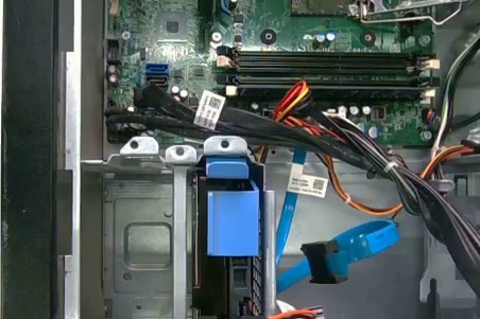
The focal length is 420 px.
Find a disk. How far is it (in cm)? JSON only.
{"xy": [234, 217], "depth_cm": 17.0}
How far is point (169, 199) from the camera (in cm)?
32.2
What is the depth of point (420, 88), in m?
0.291
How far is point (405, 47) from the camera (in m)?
0.315
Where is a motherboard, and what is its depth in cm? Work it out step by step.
Pixel: (311, 11)
Edge pixels: (106, 30), (431, 30)
Apparent size = 431 - 106 = 325 px
Actual size ≈ 24.2 cm
Distance = focal length · actual size / apparent size = 420 · 24.2 / 325 = 31.3 cm
